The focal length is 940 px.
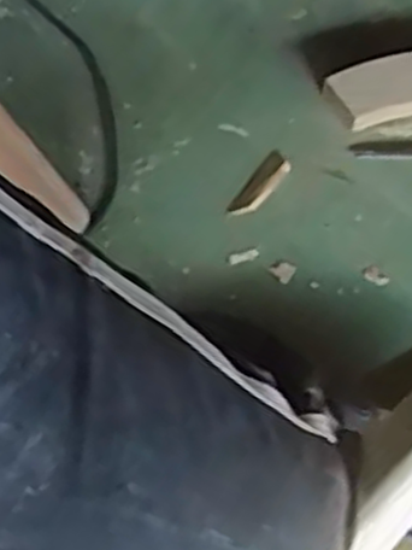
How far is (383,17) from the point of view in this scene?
35.92 inches

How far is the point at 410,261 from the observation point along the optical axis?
0.86m

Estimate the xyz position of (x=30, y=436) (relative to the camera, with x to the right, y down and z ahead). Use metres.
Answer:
(-0.053, 0.049, 0.286)

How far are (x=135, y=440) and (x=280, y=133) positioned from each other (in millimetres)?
624

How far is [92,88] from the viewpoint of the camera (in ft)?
2.97

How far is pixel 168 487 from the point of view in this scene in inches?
11.48

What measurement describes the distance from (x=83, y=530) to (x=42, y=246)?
92 millimetres

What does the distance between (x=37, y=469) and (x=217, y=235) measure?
60.5 cm

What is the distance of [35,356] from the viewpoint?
11.36 inches

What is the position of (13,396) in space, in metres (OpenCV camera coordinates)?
(-0.058, 0.037, 0.285)

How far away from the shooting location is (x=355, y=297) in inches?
33.95

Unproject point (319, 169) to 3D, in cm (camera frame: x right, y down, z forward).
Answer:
(10.6, -9.8, 87.9)

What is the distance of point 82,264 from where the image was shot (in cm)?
31.8

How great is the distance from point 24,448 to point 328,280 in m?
0.61

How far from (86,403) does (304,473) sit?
87mm

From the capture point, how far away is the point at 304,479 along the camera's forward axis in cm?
32.7

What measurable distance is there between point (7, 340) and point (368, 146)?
25.50 inches

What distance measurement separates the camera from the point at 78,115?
90.9 cm
